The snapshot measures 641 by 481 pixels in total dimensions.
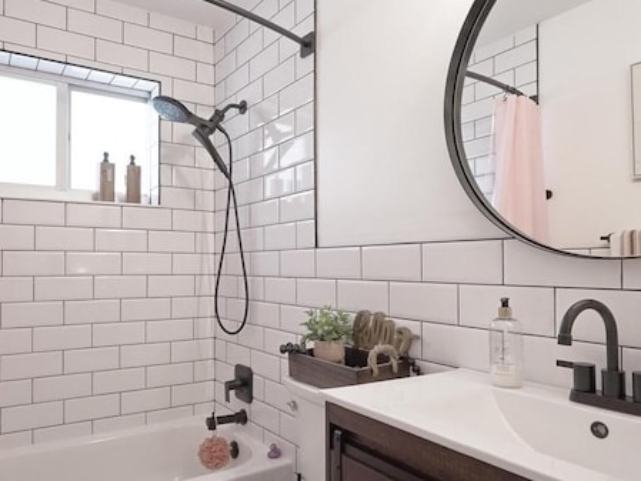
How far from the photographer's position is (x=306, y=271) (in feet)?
6.21

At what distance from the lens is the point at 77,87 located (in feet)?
8.13

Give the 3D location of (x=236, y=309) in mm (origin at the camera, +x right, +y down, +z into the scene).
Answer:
(-417, 340, 2390)

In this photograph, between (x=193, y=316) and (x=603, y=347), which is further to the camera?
(x=193, y=316)

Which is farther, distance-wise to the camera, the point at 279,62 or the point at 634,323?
the point at 279,62

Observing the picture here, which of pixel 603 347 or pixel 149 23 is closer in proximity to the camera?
pixel 603 347

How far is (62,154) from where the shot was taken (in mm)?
2399

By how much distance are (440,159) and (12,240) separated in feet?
6.08

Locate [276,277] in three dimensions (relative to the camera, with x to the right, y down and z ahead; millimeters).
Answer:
(-191, 160, 2082)

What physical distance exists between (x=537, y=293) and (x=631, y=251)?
0.22 m

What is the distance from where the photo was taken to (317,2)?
1.88 metres

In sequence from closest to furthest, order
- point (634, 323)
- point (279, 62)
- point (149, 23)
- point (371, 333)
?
point (634, 323) → point (371, 333) → point (279, 62) → point (149, 23)

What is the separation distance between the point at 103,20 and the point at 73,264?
118 centimetres

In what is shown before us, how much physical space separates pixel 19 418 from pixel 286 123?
174 centimetres

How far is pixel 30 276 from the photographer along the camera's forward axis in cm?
214

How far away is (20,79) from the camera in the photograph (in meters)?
2.33

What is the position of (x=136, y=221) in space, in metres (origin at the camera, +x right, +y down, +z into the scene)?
(-0.91, -0.09, 2.40)

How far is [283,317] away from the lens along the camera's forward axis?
2012mm

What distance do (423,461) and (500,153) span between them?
0.74 meters

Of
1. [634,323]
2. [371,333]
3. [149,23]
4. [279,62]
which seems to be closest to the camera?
[634,323]

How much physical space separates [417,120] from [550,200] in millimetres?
488

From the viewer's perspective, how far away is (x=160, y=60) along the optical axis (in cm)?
251

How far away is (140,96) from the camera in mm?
2642
